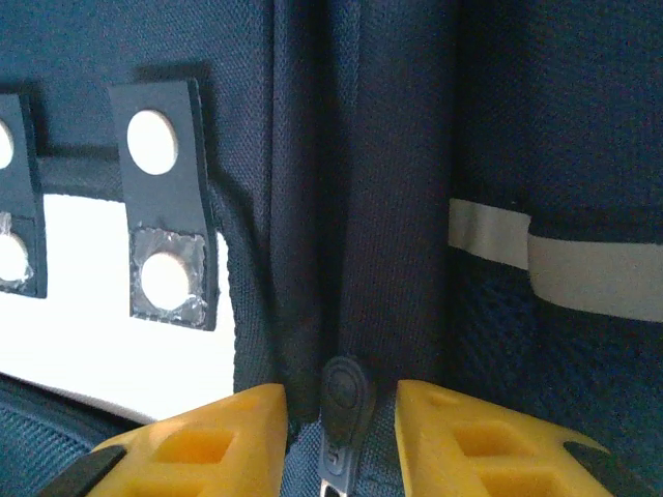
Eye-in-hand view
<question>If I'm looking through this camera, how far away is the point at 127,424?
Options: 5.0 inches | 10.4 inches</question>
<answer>5.0 inches</answer>
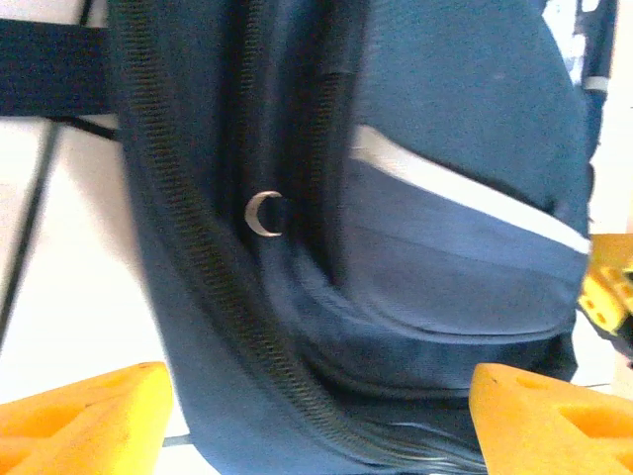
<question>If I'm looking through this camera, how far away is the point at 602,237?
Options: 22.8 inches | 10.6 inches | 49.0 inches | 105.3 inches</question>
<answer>10.6 inches</answer>
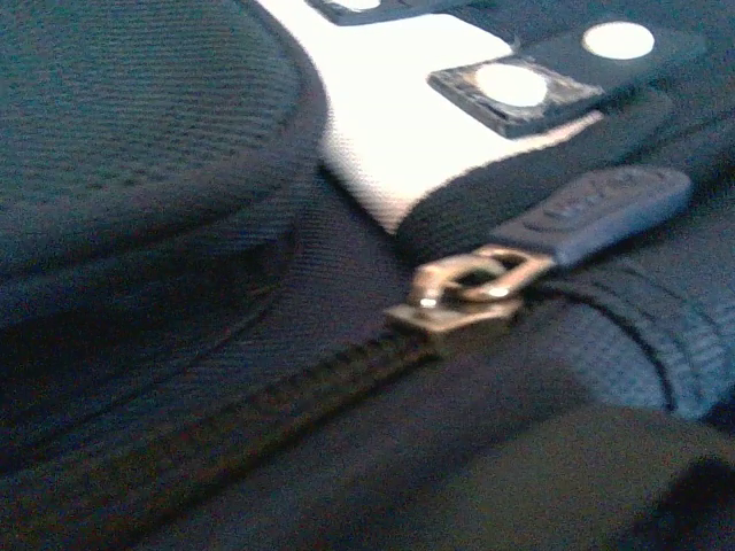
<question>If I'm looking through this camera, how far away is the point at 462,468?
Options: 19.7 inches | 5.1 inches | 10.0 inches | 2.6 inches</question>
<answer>2.6 inches</answer>
